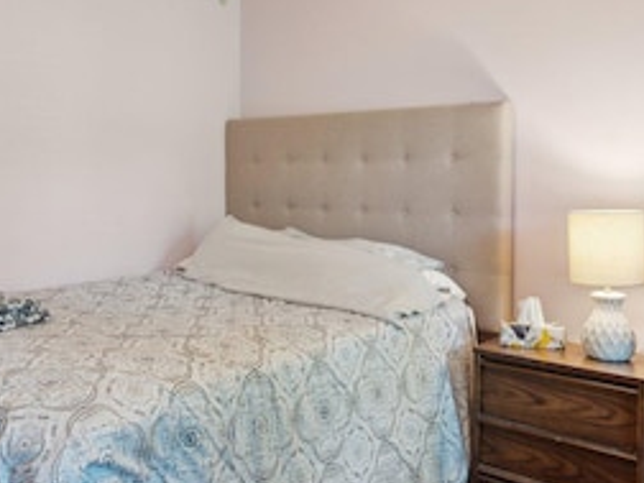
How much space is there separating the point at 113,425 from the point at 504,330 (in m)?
1.59

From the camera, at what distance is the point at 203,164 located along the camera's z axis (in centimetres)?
391

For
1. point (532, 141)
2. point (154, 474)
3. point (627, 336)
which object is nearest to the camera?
point (154, 474)

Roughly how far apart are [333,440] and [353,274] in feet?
2.39

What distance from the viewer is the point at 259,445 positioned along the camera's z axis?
2.04 meters

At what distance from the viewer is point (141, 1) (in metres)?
3.51

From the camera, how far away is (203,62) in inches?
152

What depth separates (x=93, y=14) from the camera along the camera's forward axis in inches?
130

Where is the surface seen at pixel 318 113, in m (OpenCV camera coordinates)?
(-0.02, -0.65, 3.69)

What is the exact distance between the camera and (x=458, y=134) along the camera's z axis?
311cm

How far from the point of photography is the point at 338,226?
353 centimetres

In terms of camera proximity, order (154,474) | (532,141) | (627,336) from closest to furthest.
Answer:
(154,474) < (627,336) < (532,141)

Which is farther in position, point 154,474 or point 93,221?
point 93,221

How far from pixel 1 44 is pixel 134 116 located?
0.73 m

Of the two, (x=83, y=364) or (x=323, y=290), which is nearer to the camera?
(x=83, y=364)

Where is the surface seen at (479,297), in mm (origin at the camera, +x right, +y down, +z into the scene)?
(640, 223, 3087)

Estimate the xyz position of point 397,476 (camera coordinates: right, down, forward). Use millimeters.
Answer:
(245, 774, 2529)

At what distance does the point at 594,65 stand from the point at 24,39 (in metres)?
2.35

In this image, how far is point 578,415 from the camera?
8.39 ft

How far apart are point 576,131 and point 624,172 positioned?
0.80ft

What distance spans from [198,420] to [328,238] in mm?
1785

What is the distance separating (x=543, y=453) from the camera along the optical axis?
2653 millimetres

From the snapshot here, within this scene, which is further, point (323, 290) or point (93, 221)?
point (93, 221)
